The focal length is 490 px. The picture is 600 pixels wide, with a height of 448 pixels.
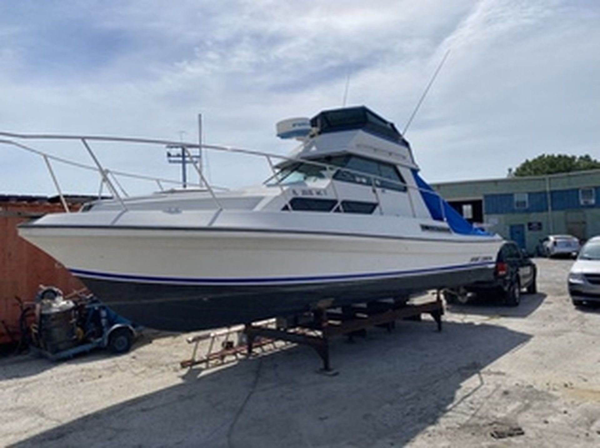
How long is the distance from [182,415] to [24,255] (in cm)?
456

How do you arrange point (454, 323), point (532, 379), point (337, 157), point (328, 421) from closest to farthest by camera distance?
point (328, 421), point (532, 379), point (337, 157), point (454, 323)

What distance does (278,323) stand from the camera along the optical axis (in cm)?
603

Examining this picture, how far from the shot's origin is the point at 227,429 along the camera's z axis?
402 centimetres

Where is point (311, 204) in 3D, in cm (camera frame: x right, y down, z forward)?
(12, -22, 542)

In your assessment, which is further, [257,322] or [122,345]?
[122,345]

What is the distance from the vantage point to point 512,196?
2681 centimetres

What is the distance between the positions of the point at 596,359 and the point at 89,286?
18.5 ft

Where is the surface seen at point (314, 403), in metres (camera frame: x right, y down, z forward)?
(0.14, 1.68, 4.59)

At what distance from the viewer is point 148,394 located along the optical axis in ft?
16.5

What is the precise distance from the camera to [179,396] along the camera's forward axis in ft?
16.1

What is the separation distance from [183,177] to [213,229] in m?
2.32

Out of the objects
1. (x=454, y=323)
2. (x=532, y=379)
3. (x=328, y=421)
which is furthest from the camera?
(x=454, y=323)

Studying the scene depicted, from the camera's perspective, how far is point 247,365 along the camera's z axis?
5977mm

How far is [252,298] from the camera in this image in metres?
4.75

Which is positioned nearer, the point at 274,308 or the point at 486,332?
the point at 274,308

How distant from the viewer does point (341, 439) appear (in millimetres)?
3754

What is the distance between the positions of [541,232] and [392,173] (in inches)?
879

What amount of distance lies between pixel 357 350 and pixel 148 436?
3270mm

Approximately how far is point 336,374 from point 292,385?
0.61 m

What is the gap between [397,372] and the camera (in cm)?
547

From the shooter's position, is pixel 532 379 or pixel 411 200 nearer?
pixel 532 379

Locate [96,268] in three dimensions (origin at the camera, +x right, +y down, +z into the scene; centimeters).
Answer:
(-184, 40, 445)
